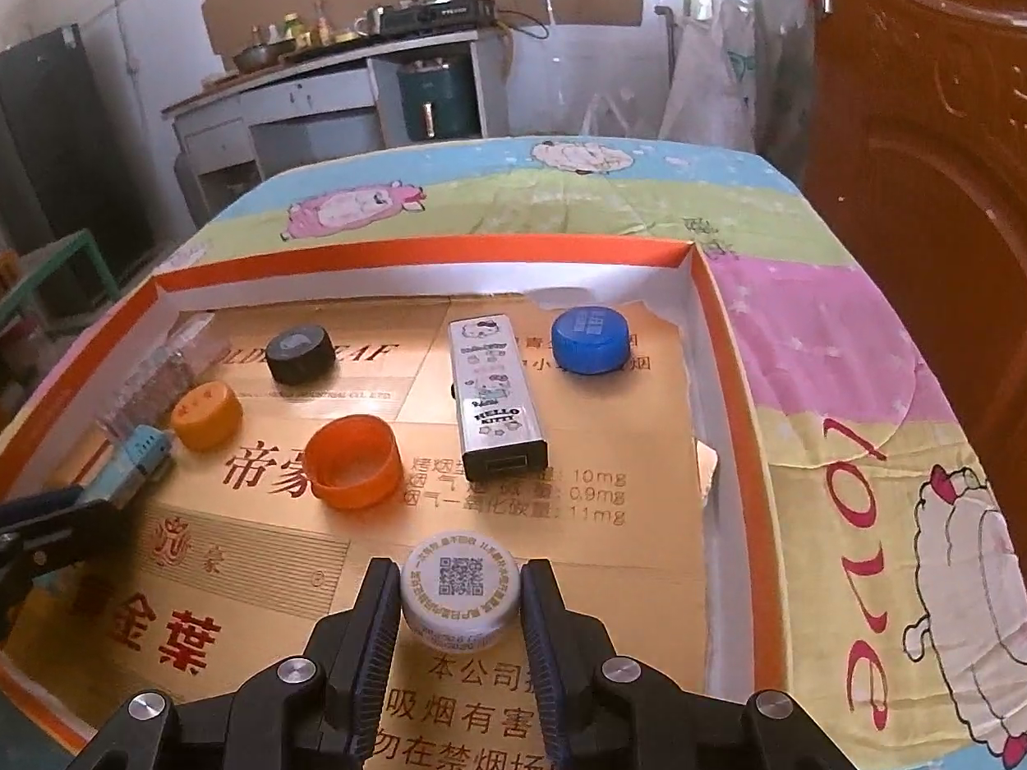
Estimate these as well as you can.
Query: To centre the orange cap at (352, 455) by trimming the frame, which side should I trim, right or left?
Result: right
Query: If the camera had to dodge the orange cap at (352, 455), which way should it dodge, left or right?
Result: right
